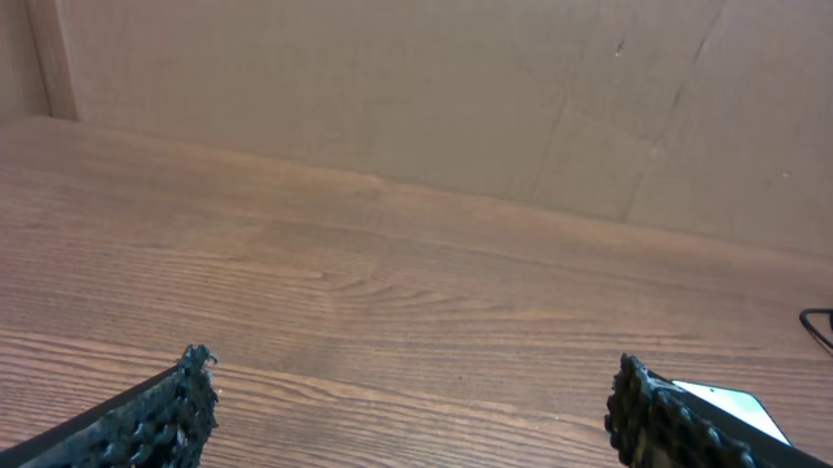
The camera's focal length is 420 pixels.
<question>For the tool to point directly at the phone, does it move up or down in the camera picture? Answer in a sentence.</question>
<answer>To be aimed dead at the phone, I should move in my camera view down.</answer>
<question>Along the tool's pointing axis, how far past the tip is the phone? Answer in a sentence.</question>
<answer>The gripper's remaining advance to be level with the phone is 6.9 in.</answer>
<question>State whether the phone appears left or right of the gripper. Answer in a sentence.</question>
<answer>To grasp the phone, the jaws have to slide right.</answer>
